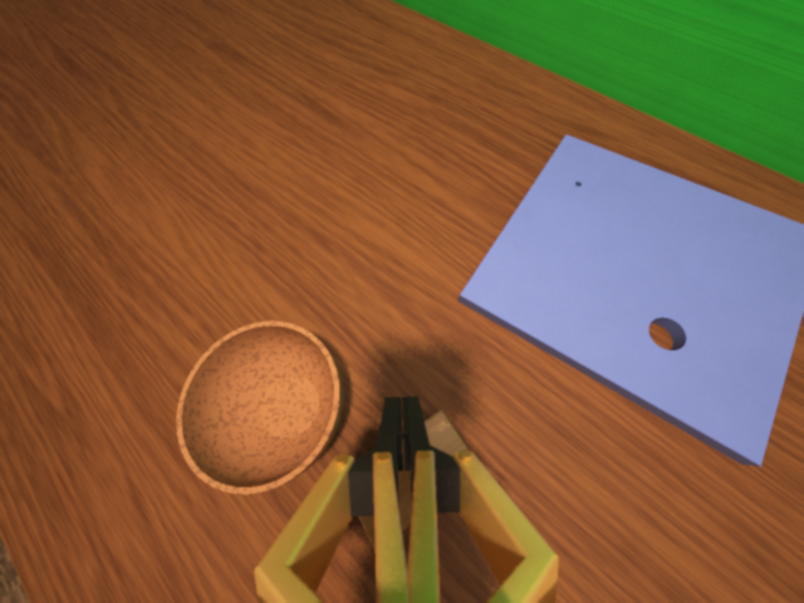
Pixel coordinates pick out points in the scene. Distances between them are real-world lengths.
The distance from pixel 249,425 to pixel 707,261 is 344 mm.
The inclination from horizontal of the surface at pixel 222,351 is 85°.
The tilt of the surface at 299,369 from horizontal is 38°.
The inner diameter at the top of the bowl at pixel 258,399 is 88 mm.
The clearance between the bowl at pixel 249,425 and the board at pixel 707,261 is 100 mm.
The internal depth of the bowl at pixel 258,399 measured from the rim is 46 mm.
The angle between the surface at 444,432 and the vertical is 89°.
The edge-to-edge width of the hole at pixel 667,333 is 23 mm.
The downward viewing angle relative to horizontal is 68°.
